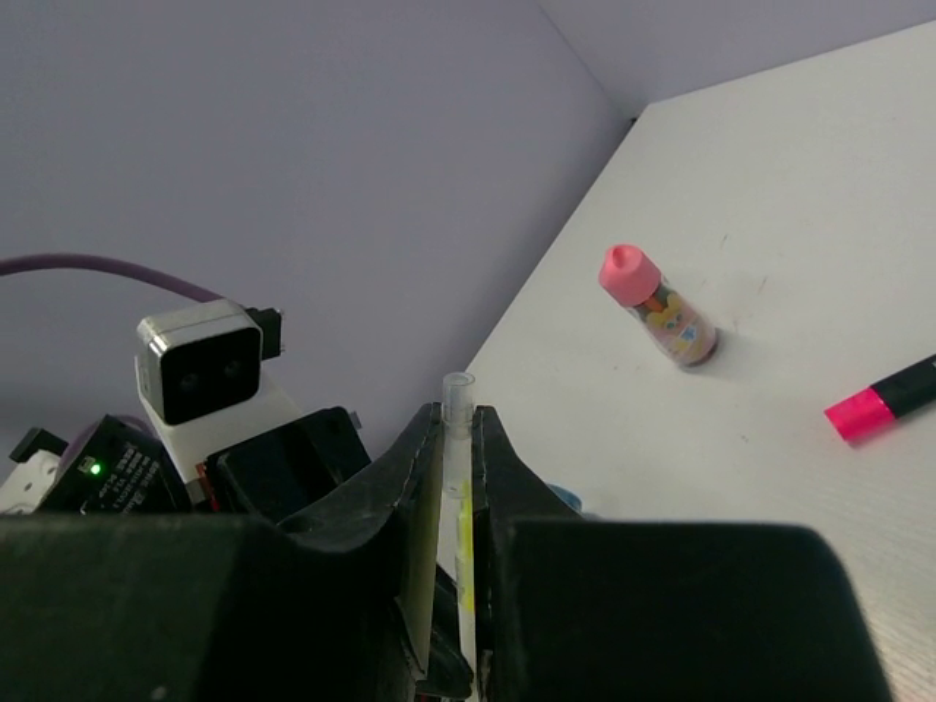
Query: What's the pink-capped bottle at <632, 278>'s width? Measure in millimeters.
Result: 36 millimeters.
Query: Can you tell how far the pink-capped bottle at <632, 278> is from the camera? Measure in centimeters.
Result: 44.3 centimeters.
